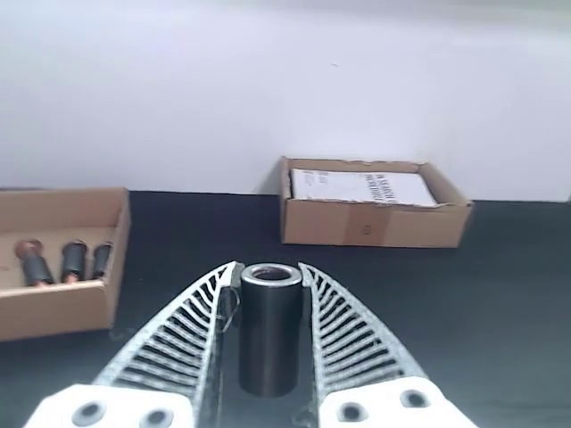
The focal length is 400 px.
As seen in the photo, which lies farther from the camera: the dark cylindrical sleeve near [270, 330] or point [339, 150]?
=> Point [339, 150].
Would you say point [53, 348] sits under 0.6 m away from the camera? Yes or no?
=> Yes.
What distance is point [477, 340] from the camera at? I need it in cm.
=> 31.1 cm.
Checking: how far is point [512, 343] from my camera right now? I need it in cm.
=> 30.8 cm.
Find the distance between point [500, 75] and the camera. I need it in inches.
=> 17.8 in.
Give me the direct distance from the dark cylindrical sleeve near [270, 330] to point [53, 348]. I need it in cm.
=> 23.9 cm.
